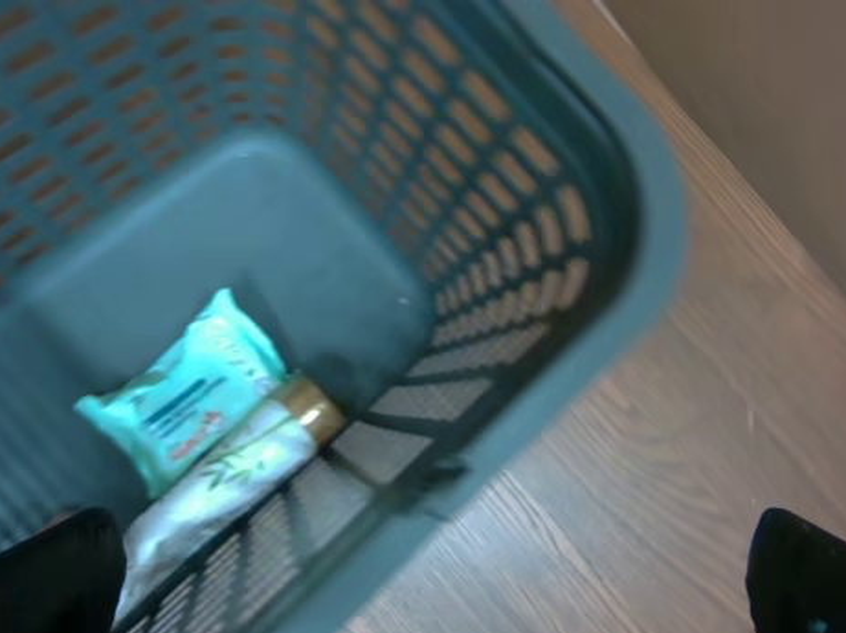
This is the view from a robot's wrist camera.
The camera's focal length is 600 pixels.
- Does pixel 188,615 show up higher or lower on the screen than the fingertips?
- lower
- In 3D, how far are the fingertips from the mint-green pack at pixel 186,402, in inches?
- ~14 inches
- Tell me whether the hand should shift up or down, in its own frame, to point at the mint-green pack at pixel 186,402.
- down
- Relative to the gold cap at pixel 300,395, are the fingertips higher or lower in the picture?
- lower
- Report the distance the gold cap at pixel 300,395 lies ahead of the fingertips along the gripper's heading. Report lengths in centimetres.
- ~27 centimetres
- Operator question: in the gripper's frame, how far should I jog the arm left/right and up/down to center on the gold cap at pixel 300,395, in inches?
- left by 3 inches, down by 6 inches
